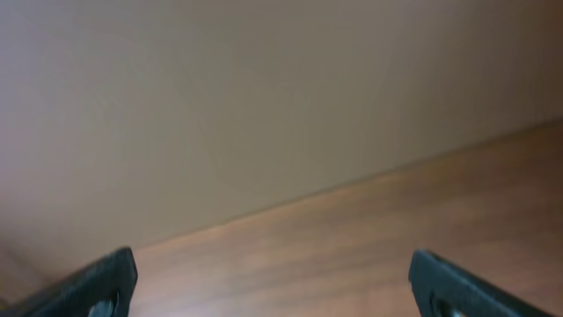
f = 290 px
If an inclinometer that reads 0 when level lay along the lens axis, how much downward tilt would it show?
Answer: 32°
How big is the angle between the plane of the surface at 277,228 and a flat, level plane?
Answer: 0°
